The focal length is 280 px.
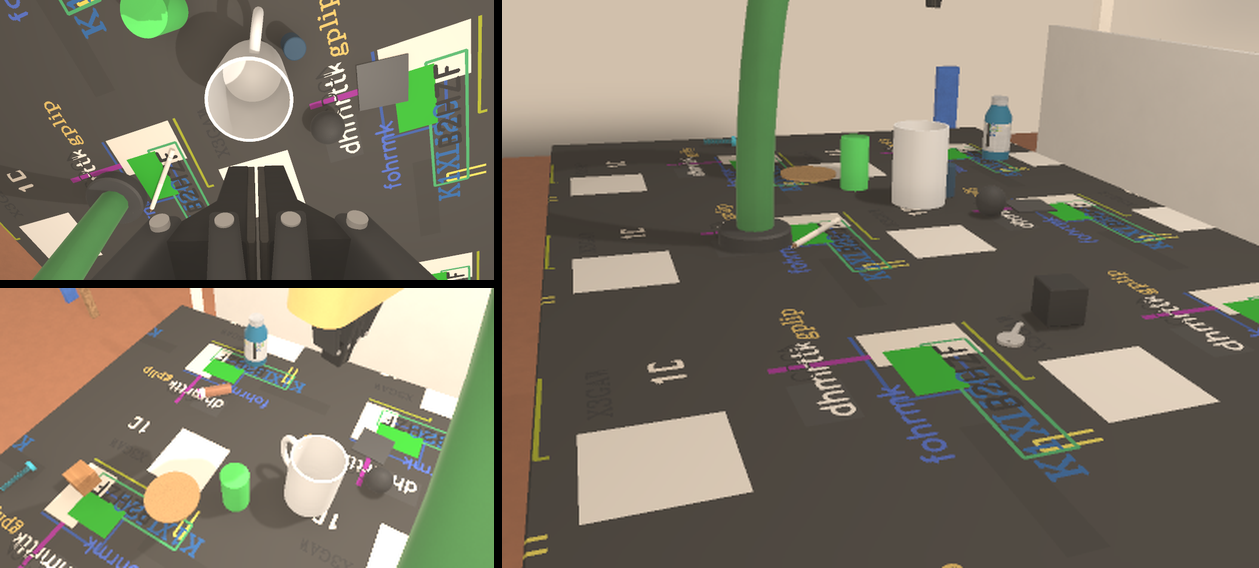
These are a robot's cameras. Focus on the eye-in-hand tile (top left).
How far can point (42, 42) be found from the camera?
1.115ft

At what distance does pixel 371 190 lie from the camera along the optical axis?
417mm

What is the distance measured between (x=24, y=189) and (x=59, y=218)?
0.073m

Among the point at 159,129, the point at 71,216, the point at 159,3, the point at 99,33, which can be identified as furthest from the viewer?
the point at 71,216

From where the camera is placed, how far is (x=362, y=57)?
331mm

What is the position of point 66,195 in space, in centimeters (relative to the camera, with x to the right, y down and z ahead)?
(-29.3, 9.0, 44.8)

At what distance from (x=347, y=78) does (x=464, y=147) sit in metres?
0.198

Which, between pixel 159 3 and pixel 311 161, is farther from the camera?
pixel 311 161

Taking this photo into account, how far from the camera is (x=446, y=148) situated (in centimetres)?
38.0

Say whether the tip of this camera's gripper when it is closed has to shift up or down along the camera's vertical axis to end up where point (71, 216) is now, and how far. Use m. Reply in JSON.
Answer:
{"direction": "down", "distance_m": 0.112}

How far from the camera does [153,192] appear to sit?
17.23 inches

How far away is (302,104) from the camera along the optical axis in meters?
0.361

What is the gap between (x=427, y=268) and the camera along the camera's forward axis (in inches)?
19.10

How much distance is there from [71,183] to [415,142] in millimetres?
516

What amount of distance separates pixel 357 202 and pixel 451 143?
150 mm

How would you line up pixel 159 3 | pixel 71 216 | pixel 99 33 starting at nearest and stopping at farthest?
pixel 159 3
pixel 99 33
pixel 71 216

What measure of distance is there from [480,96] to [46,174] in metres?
0.624

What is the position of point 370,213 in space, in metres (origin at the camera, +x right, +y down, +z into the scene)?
(0.195, 0.116, 0.436)

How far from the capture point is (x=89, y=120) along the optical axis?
38.5cm

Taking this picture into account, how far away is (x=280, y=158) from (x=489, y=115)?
27.4cm

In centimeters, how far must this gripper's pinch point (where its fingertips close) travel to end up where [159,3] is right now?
21.9

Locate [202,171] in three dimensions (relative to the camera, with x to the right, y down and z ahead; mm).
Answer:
(-68, 48, 415)

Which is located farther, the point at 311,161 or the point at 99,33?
the point at 311,161

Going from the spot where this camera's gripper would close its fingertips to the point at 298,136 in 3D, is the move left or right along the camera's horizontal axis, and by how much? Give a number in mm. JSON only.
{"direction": "right", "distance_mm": 68}

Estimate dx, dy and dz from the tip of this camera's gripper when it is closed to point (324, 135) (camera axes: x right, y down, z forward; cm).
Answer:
(9.1, -2.4, 23.9)

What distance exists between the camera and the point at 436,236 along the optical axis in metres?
0.452

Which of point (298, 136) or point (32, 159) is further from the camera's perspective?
point (32, 159)
